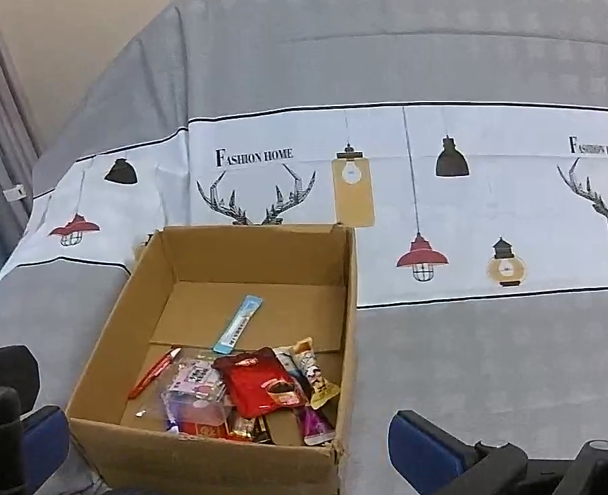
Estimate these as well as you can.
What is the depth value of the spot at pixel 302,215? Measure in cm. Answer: 76.4
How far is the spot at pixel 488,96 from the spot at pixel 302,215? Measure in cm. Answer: 38.1
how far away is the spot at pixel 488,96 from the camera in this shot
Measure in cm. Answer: 76.7
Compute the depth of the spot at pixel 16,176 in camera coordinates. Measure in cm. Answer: 94.7
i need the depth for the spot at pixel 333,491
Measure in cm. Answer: 44.4
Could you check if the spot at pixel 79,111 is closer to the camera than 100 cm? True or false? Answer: true
